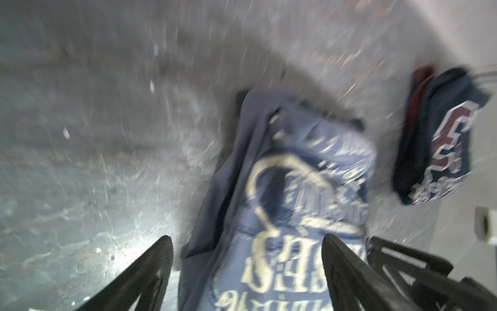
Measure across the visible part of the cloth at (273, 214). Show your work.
Actual size ≈ 16.3 cm
Endpoints: (207, 192), (364, 246)
Apparent size = √((364 − 207)² + (246 − 192)²) = 166 px
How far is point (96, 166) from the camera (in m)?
0.118
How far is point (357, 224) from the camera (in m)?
0.172
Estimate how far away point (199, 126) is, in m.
0.146
